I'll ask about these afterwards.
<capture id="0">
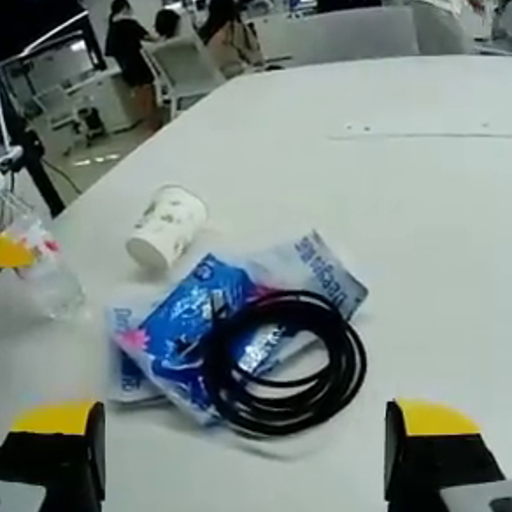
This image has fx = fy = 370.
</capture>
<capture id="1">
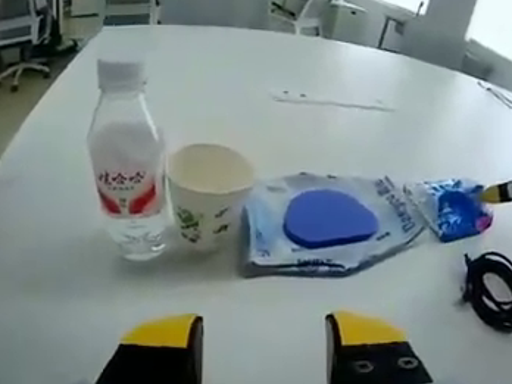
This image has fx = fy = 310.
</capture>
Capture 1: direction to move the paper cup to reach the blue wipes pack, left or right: right
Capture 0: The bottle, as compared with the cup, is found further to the left in the image.
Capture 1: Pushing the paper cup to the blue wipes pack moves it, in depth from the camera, farther
